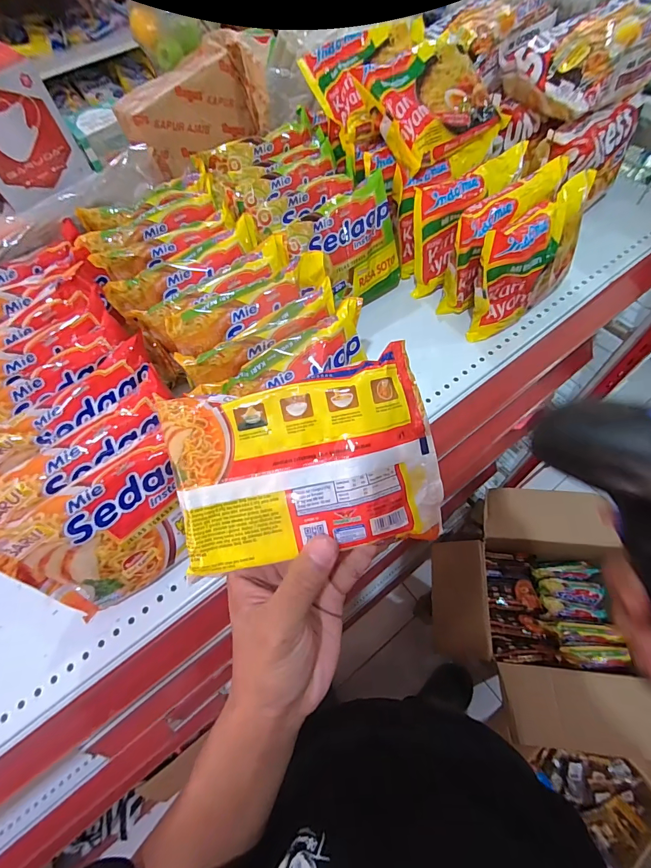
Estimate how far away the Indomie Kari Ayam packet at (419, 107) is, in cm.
37.7
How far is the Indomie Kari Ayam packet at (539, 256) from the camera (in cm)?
36.6
